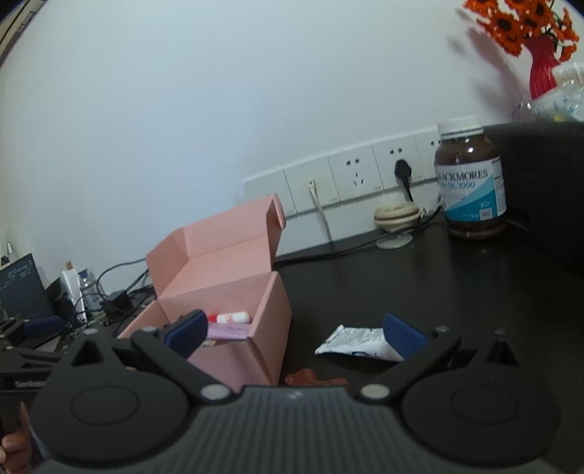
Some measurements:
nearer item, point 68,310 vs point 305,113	Point 305,113.
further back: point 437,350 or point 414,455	Point 437,350.
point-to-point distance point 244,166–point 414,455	0.53 m.
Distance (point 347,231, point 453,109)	0.33 m.
